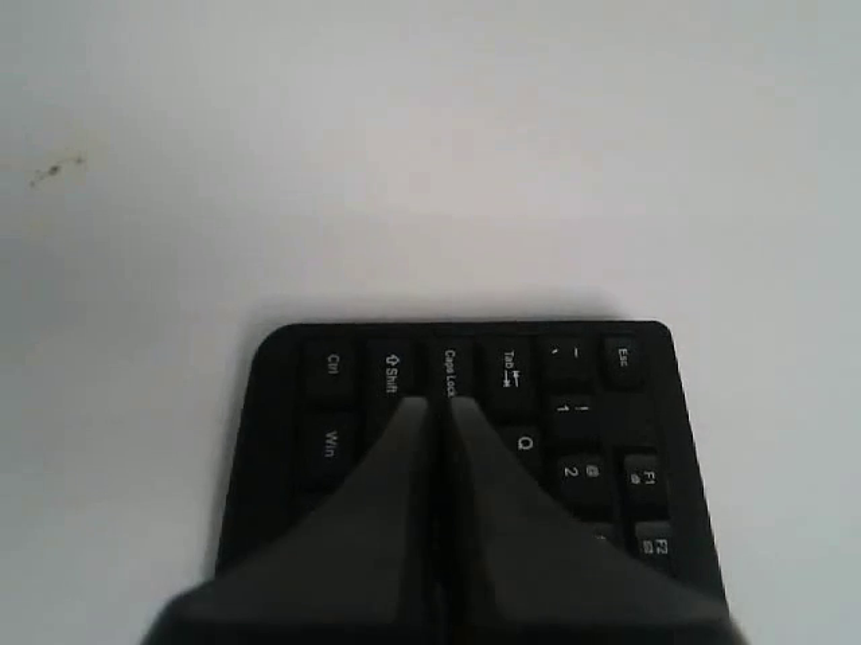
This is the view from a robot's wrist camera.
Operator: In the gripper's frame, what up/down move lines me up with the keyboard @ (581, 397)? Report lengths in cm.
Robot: 2.9cm down
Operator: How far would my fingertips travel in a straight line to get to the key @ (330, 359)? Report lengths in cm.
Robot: about 9.6cm
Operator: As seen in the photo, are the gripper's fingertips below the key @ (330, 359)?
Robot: yes
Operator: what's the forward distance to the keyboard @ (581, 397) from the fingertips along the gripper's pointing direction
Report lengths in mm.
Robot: about 83mm
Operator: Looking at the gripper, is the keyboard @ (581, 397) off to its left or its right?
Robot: right
